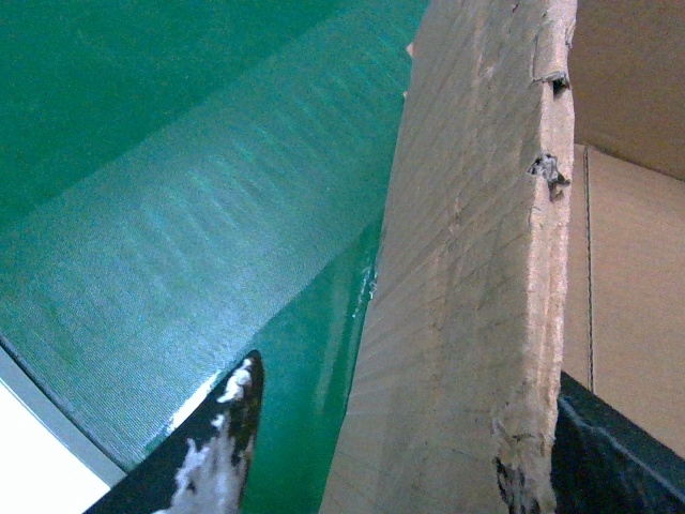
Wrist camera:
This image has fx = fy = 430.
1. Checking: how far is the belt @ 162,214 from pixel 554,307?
26.1 cm
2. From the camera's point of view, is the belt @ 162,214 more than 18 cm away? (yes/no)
yes
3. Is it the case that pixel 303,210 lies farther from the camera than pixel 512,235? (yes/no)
yes
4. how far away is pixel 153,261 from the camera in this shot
26.5 cm
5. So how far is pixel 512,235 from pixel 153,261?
24.1 cm
